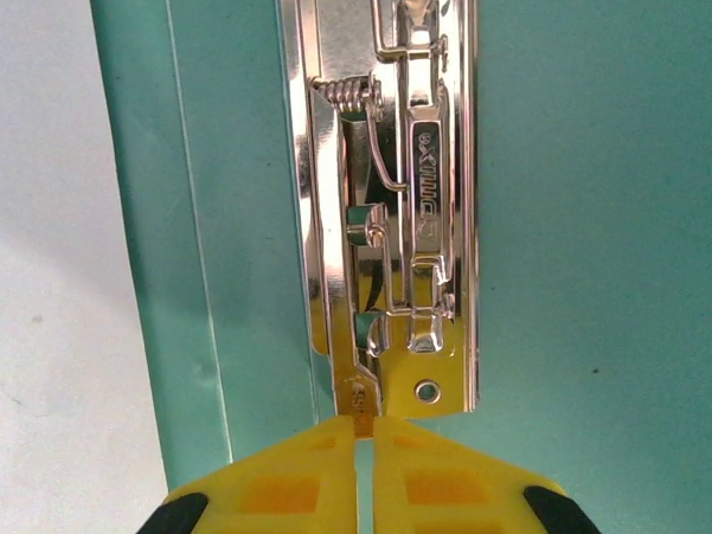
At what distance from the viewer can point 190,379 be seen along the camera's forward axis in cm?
10.1

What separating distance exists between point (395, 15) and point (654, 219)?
0.212 feet

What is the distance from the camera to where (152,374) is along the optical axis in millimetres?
100

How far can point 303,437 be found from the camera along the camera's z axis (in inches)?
3.18

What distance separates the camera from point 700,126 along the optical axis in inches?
3.51

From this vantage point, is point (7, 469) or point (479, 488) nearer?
point (479, 488)

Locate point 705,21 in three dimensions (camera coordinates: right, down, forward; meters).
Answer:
(0.065, -0.045, 0.085)

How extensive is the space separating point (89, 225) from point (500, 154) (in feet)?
0.274

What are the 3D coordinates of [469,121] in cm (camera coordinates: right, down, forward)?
(2.1, -2.7, 8.7)

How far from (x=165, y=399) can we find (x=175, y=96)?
2.50 inches

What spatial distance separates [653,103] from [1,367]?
144mm

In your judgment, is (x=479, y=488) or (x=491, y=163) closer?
(x=479, y=488)

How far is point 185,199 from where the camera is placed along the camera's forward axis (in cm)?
9.5

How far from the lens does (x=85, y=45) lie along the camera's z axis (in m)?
0.088

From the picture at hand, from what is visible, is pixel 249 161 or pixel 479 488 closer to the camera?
pixel 479 488

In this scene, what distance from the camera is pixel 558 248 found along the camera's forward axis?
9.3 centimetres

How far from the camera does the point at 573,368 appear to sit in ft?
0.324

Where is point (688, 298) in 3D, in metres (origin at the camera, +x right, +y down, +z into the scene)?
(0.070, 0.007, 0.096)

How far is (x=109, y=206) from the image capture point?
94mm

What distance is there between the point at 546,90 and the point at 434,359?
57 millimetres

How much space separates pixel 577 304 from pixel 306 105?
68mm
